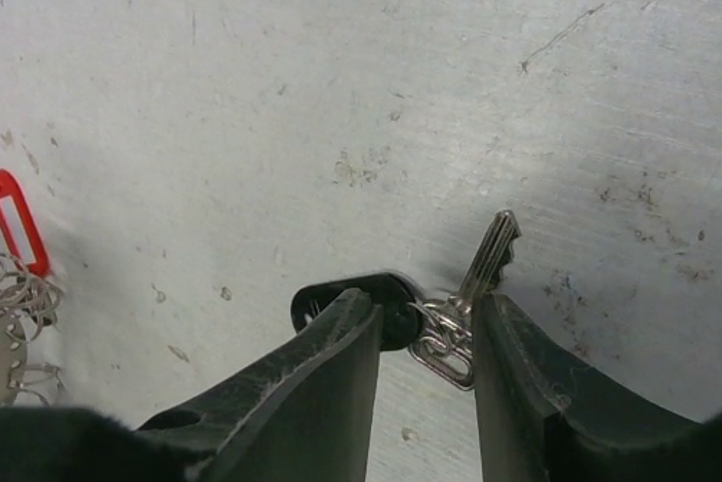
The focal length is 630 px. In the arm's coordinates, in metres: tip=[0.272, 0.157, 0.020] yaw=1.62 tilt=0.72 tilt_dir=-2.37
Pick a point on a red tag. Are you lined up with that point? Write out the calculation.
Red tag: pixel (6, 197)
Spot straight below the gripper: (454, 278)
Error right in the picture ≈ -0.215 m
Error up in the picture ≈ -0.012 m, after correcting for the viewing angle (in raw pixels, the point is above the landing spot)
Picture right, in the arm's axes = (cos(yaw), sin(yaw)) = (cos(1.62), sin(1.62)) = (-0.049, 0.999)
Picture up, in the arm's axes = (-sin(yaw), cos(yaw)) = (-0.999, -0.049)
Move = error right · picture right + error up · picture up = -0.215 · (-0.049, 0.999) + (-0.012) · (-0.999, -0.049) = (0.023, -0.214) m
New position = tip + move = (0.272, 0.157) + (0.023, -0.214) = (0.295, -0.057) m
Length of the move = √(0.023² + (-0.214)²) = 0.215 m
Lined up (within 0.02 m)? 0.215 ≥ 0.02, so no
